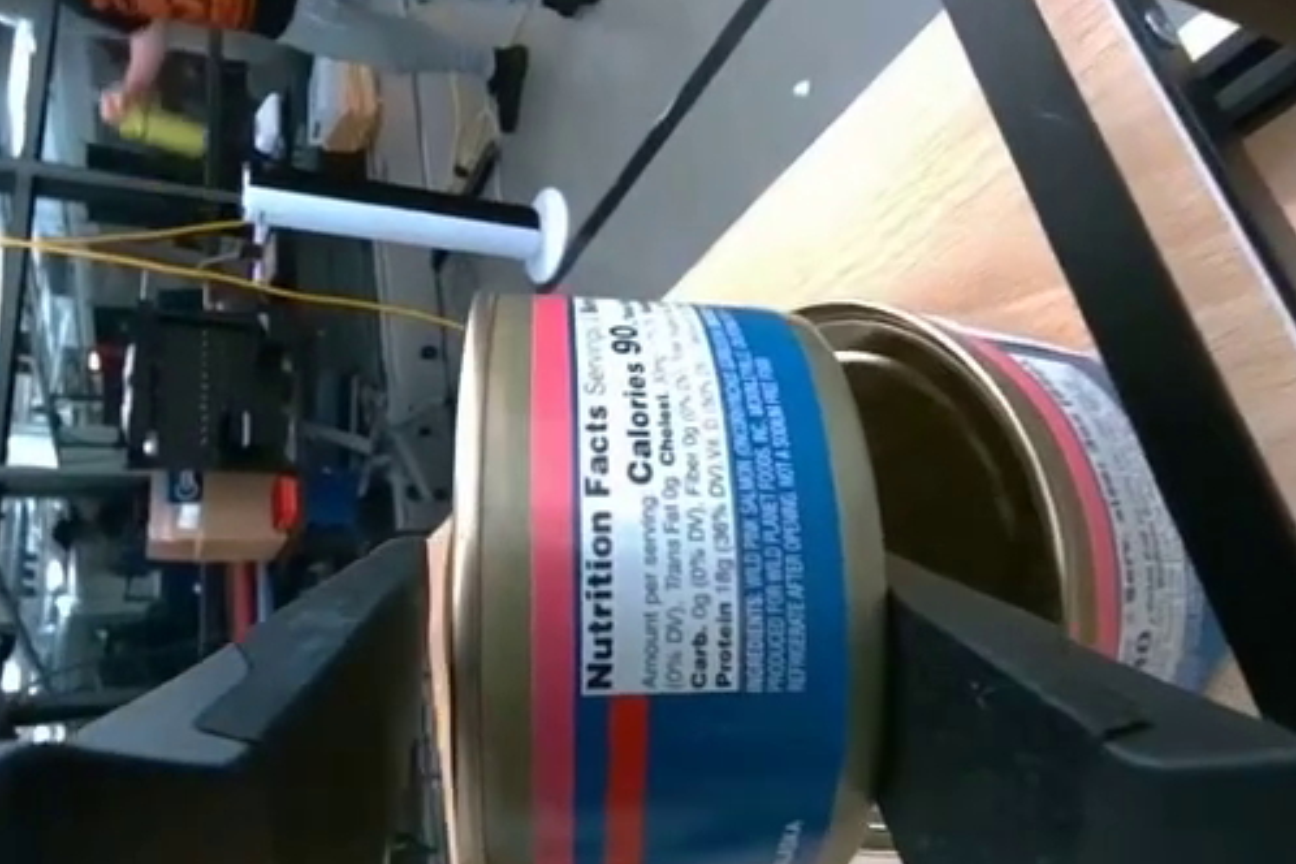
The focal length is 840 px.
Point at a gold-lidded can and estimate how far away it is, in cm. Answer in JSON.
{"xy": [667, 610], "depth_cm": 8.2}
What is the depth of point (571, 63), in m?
2.583
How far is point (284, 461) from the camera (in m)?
2.197
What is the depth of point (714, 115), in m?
1.905
